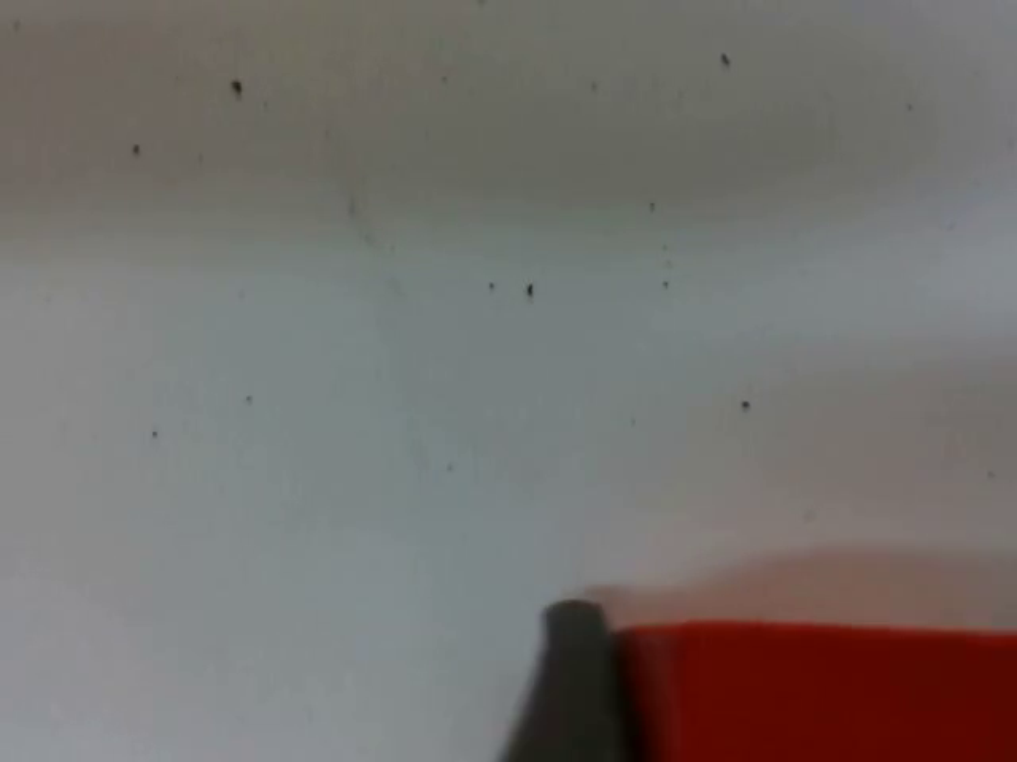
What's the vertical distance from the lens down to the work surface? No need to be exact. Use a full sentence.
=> The lens's height over the work surface is 0.13 meters.
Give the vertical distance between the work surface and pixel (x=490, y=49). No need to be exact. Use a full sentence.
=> Relative to the work surface, the height of pixel (x=490, y=49) is 0.00 meters.
